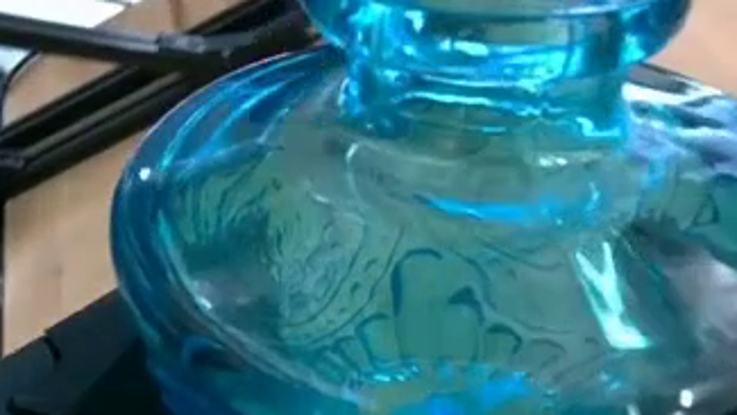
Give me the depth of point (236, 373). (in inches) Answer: Point (236, 373) sits about 2.5 inches away.
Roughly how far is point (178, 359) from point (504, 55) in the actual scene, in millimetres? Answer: Best guess: 40 millimetres.
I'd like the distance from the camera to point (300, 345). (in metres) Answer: Point (300, 345) sits about 0.062 metres away.
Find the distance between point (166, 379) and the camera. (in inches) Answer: The camera is 2.8 inches from point (166, 379).
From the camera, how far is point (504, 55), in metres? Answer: Close to 0.066 metres.
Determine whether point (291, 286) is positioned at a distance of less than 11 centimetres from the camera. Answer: Yes
